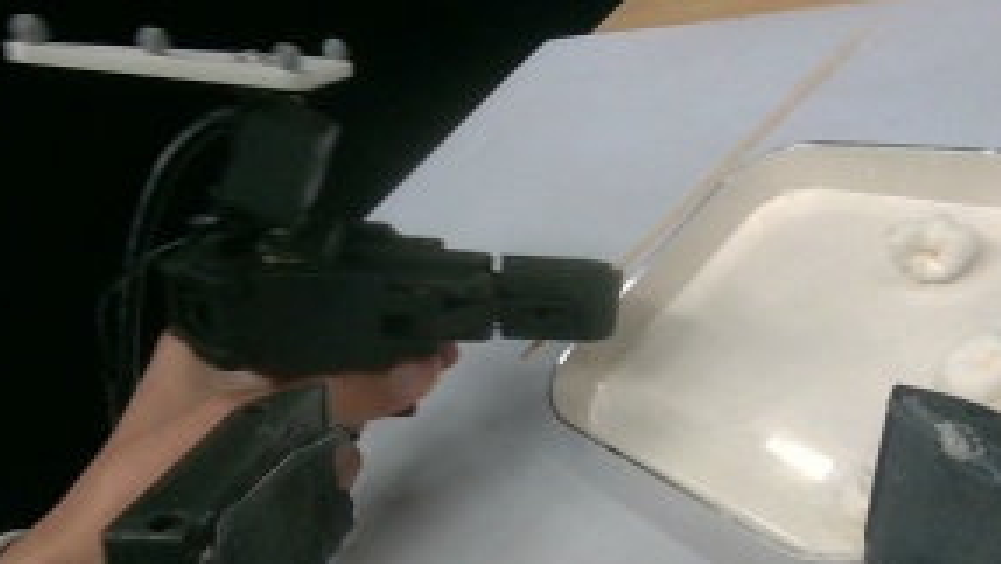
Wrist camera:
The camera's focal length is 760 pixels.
i wonder if the shallow white tray located at <778, 324> is wider than 10 centimeters Yes.
Need depth of the shallow white tray located at <778, 324> from the camera. [centimeters] A rough figure will do. 27
